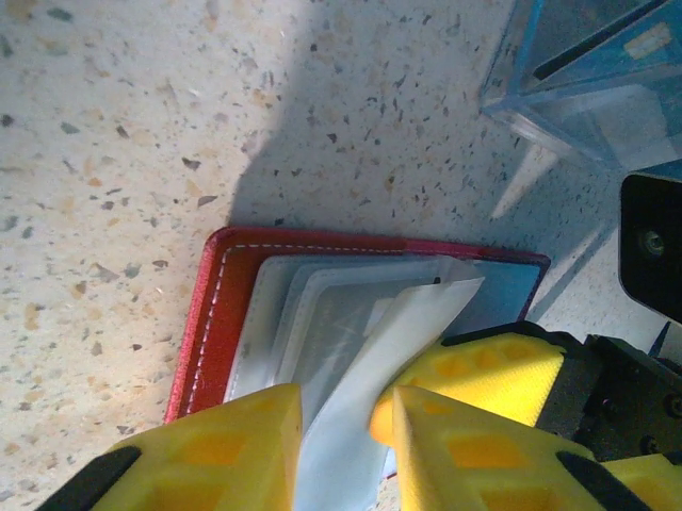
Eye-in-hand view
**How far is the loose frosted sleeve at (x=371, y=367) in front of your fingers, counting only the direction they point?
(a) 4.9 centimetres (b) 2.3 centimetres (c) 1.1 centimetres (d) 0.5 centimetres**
b

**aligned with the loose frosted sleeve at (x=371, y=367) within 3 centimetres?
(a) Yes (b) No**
a

